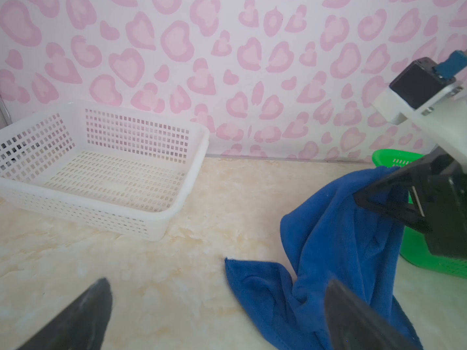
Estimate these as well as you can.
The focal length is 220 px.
What distance along the pointing axis separates the jaws from the blue towel at (340, 242)? Reply in plain English. Projected onto the approach axis, the distance from the fingertips to the blue towel at (340, 242) comes to 14 cm.
Operator question: is the blue towel at (340, 242) to the gripper's left in this view? Yes or no? no
